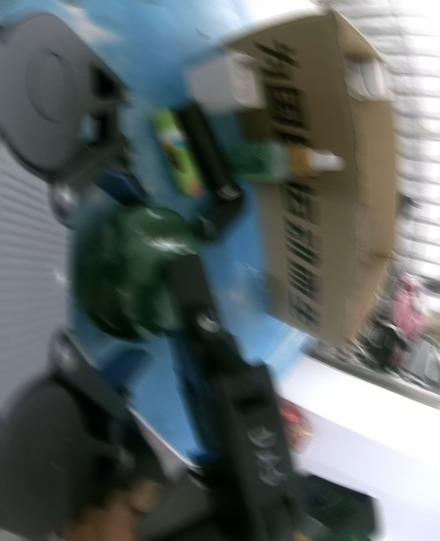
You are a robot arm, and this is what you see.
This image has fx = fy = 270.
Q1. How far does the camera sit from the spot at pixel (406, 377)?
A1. 130.1 cm.

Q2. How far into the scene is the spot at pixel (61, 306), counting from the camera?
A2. 5.8 cm.

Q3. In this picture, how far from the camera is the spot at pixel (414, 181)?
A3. 147.8 cm.

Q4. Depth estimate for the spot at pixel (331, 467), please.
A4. 111.9 cm.

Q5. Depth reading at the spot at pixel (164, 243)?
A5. 12.7 cm.

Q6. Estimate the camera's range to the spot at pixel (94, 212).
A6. 15.7 cm.

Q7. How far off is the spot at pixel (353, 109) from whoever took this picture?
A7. 14.5 cm.

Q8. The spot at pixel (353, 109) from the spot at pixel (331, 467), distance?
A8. 164.5 cm.

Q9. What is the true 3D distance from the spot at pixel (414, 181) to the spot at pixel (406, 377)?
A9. 132.5 cm.

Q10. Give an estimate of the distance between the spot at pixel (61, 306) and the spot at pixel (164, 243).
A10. 7.3 cm.

